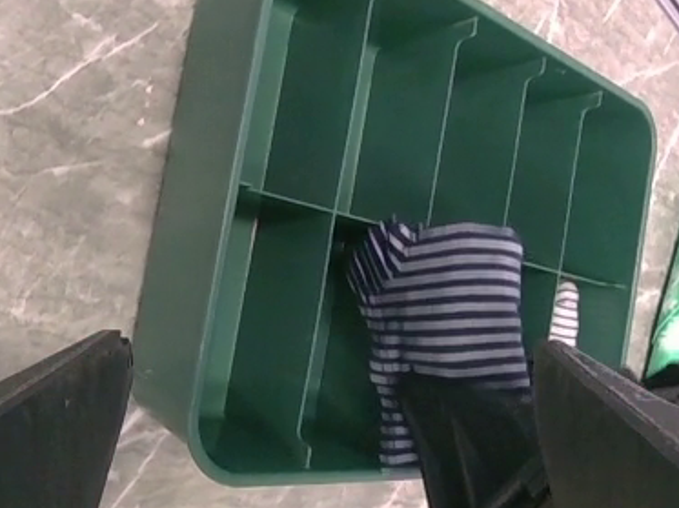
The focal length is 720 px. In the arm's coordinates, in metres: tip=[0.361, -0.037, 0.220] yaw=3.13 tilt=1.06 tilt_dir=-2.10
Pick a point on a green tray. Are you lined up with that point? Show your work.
Green tray: at (410, 111)
Spot straight below the gripper: (29, 296)
Offset right in the picture ~ 0.182 m
Offset up in the picture ~ 0.096 m
Picture right, in the arm's axes = (cos(yaw), sin(yaw)) = (cos(3.13), sin(3.13)) = (-1.000, 0.012)
Picture up, in the arm's axes = (-sin(yaw), cos(yaw)) = (-0.012, -1.000)
Move = offset right * picture right + offset up * picture up = 0.182 * (-1.000, 0.012) + 0.096 * (-0.012, -1.000) = (-0.183, -0.094) m
Goal = tip + move = (0.361, -0.037) + (-0.183, -0.094) = (0.178, -0.131) m
Distance to move = sqrt((-0.183)**2 + (-0.094)**2) = 0.206 m
Lined up (within 0.02 m)? 0.206 >= 0.02, so no
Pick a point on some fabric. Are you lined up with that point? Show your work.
Fabric: at (439, 290)
Spot straight below the gripper: (29, 296)
Offset right in the picture ~ 0.141 m
Offset up in the picture ~ 0.004 m
Picture right, in the arm's axes = (cos(yaw), sin(yaw)) = (cos(3.13), sin(3.13)) = (-1.000, 0.012)
Picture up, in the arm's axes = (-sin(yaw), cos(yaw)) = (-0.012, -1.000)
Move = offset right * picture right + offset up * picture up = 0.141 * (-1.000, 0.012) + 0.004 * (-0.012, -1.000) = (-0.141, -0.002) m
Goal = tip + move = (0.361, -0.037) + (-0.141, -0.002) = (0.220, -0.039) m
Distance to move = sqrt((-0.141)**2 + (-0.002)**2) = 0.141 m
Lined up (within 0.02 m)? 0.141 >= 0.02, so no
